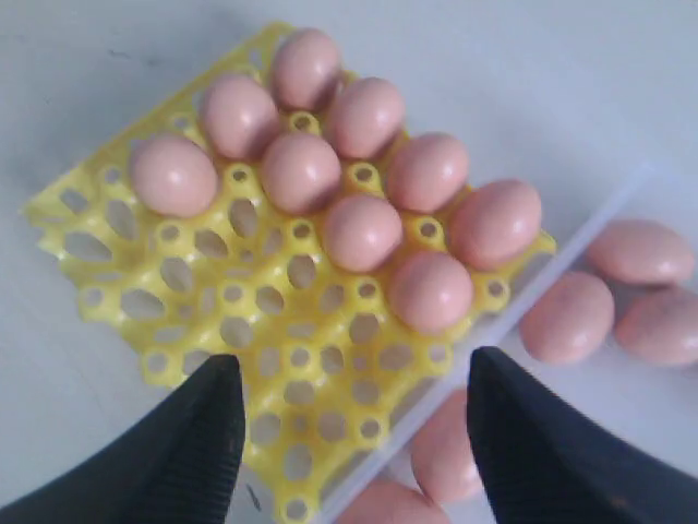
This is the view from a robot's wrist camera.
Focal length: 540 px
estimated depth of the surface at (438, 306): 10 inches
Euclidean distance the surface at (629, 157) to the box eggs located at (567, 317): 6 inches
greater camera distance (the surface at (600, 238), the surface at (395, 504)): The surface at (600, 238)
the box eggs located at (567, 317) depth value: 11 inches
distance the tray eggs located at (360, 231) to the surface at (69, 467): 8 inches
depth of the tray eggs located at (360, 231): 10 inches
